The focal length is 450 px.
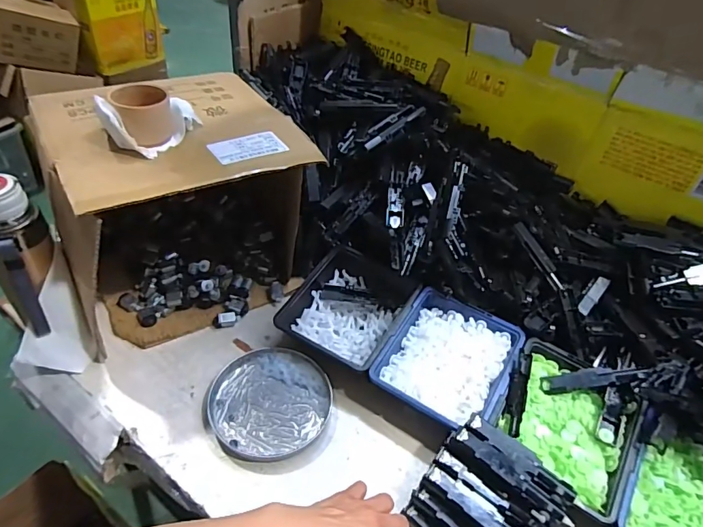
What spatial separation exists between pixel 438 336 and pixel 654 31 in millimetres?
458

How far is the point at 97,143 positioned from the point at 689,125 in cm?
73.7

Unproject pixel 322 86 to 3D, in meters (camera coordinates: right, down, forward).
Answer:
(-0.046, -0.282, 0.720)

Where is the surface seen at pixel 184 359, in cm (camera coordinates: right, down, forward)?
(-22.3, 12.8, 60.1)

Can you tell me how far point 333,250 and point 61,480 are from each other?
0.603 m

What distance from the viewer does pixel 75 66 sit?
1797 millimetres

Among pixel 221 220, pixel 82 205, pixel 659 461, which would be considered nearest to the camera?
pixel 82 205

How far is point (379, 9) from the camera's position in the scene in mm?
752

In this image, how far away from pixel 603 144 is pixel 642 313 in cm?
25.2

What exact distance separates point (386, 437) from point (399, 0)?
2.134ft

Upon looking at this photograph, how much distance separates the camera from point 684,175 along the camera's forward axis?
0.612 meters

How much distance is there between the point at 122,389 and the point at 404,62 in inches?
26.08

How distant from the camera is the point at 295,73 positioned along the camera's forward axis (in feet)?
2.387

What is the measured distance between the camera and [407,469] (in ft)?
1.707

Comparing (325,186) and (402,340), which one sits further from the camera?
(325,186)

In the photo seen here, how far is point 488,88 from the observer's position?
713mm

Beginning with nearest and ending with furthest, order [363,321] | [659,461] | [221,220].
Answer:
[659,461], [363,321], [221,220]

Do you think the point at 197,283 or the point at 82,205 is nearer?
the point at 82,205

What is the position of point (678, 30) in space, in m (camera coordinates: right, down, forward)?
(0.388, -0.276, 0.535)

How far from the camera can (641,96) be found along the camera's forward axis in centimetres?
59.5

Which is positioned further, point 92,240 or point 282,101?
point 282,101

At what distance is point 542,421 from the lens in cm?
53.2

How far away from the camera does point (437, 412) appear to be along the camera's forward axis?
0.526m
